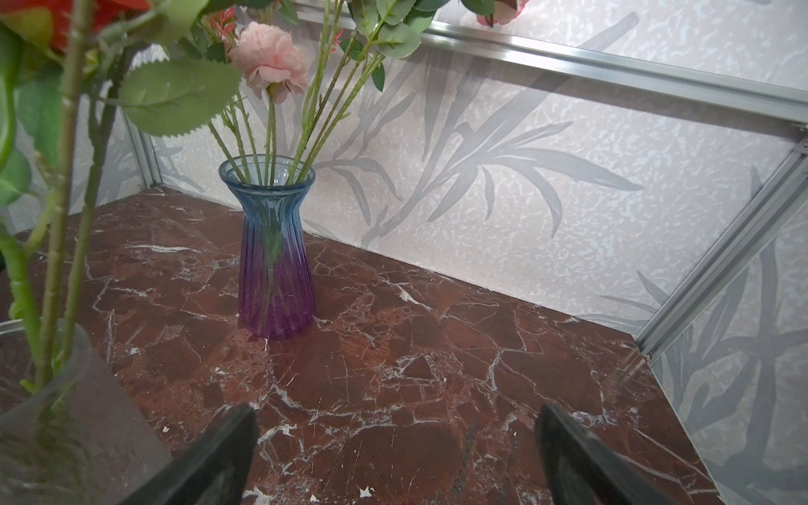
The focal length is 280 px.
Query: Tell me how much farther the gripper must advance to line up with the dark vase near (276, 291).
(1) 591 mm
(2) 247 mm
(3) 382 mm
Result: (2)
Query: For alignment with the dark vase near (276, 291), what lateral step should the arm take?
(1) left by 147 mm
(2) right by 147 mm
Result: (1)
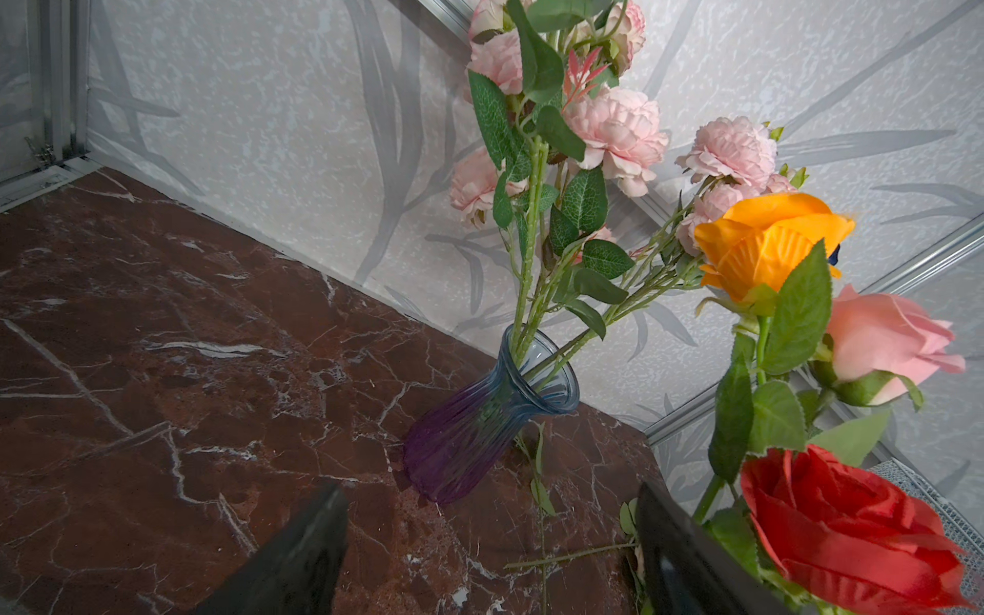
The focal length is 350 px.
Query: Tell me how much farther the gripper must advance to line up with the red rose near (856, 541).
Result: 18 mm
Query: For alignment with the red rose near (856, 541), what lateral step should the arm take?
(1) right by 142 mm
(2) left by 142 mm
Result: (1)
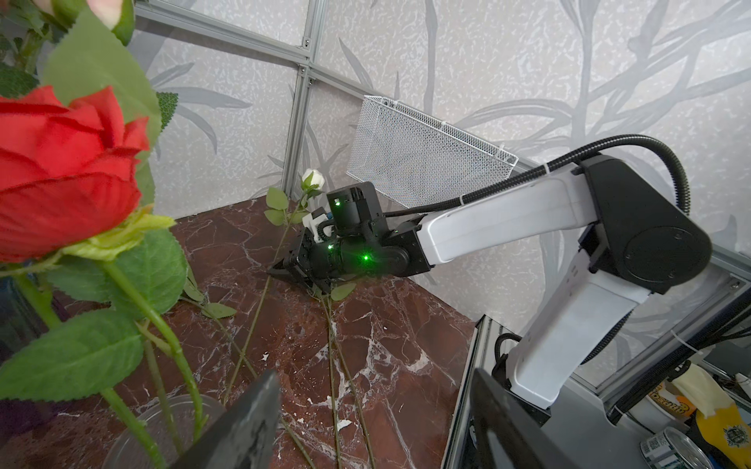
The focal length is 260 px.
Query: Tell me how much farther the gripper must advance to line up with the red rose near (69, 150).
(1) 22 mm
(2) 37 mm
Result: (2)
Query: For alignment with the red rose near (69, 150), what lateral step should the arm take?
(1) left by 109 mm
(2) right by 109 mm
Result: (1)
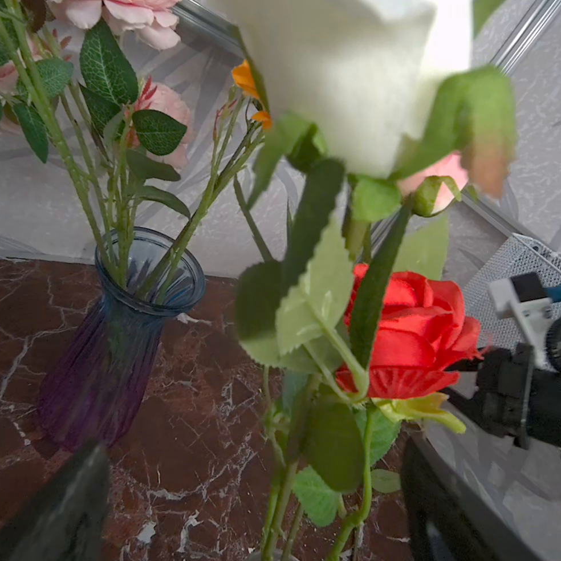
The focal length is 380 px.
Query: Tell me how much farther the gripper must advance to line up with the red rose near (429, 335).
(1) 66 mm
(2) 17 mm
(3) 33 mm
Result: (1)
Query: For alignment with the ribbed blue-purple vase near (94, 385), what lateral step should the arm take?
(1) right by 147 mm
(2) left by 147 mm
Result: (2)
